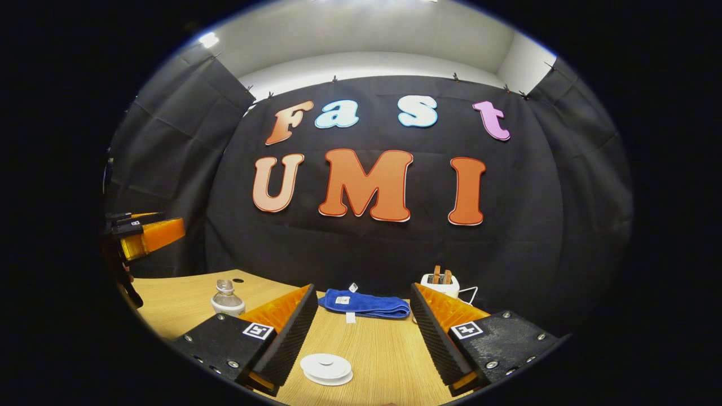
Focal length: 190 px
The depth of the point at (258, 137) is 91 cm.
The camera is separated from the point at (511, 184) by 55 cm.
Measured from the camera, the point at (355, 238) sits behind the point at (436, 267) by 14 cm.
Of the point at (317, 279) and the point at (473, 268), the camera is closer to the point at (473, 268).
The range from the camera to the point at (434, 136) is 68 cm.
